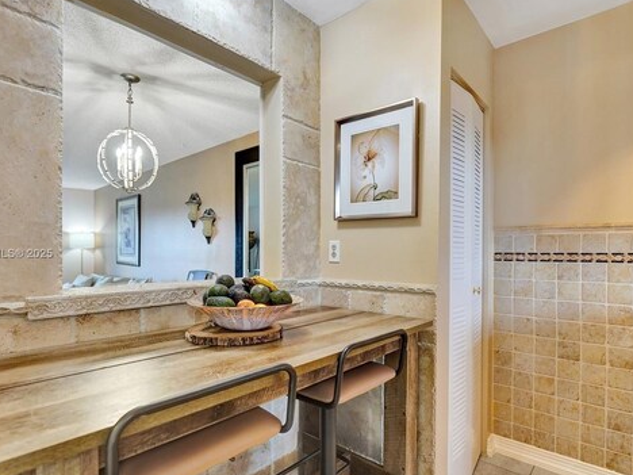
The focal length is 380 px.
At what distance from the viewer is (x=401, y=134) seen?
68.9 inches

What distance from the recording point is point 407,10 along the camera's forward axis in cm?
179

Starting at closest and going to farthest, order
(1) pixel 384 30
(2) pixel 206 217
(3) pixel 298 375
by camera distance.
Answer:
1. (3) pixel 298 375
2. (1) pixel 384 30
3. (2) pixel 206 217

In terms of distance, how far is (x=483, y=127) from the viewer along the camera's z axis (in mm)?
2273

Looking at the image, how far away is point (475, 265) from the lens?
2058 mm

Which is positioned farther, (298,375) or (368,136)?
(368,136)

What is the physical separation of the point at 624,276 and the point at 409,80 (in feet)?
4.83

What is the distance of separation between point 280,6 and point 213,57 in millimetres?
464

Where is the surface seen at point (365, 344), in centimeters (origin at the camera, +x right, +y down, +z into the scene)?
(16, 36, 124)

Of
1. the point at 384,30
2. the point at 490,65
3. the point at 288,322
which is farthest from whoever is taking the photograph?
the point at 490,65

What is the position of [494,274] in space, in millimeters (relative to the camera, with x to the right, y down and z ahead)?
(1092, 229, 2314)

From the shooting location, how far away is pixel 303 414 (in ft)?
6.21

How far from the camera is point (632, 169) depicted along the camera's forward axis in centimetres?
192

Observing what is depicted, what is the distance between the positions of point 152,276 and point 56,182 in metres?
4.44

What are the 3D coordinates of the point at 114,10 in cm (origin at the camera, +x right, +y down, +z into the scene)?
(-74, -83, 140)

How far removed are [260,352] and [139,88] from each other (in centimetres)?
261

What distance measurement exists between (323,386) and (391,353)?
15.7 inches

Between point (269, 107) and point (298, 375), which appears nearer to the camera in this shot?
point (298, 375)

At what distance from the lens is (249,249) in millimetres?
3719

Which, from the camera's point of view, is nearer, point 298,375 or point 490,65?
point 298,375

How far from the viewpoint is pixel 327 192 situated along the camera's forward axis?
2038 mm

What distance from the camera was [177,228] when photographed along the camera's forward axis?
4.88 meters

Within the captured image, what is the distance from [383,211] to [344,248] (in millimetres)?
304
